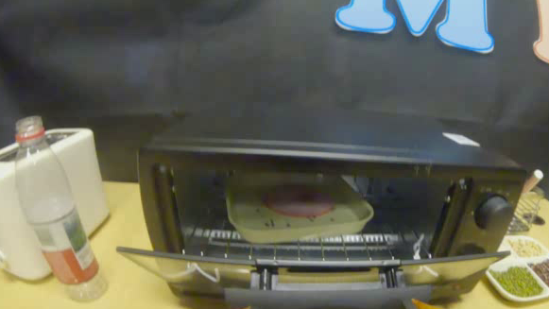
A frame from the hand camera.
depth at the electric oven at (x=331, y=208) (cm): 42.0
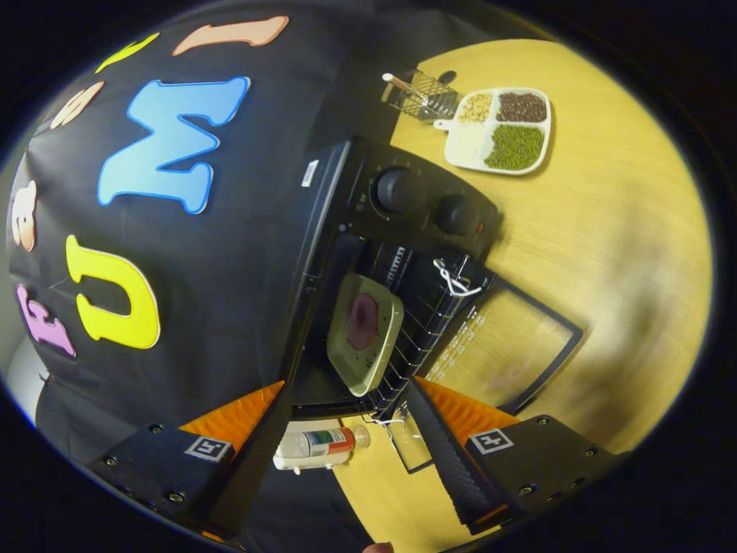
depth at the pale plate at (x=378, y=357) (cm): 26.0
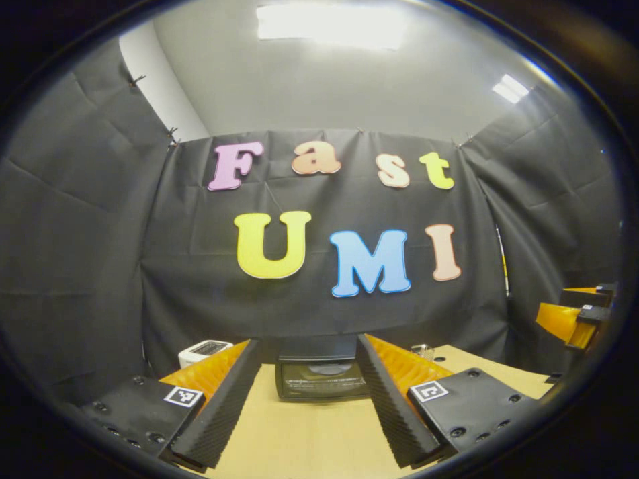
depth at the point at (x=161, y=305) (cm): 81.2
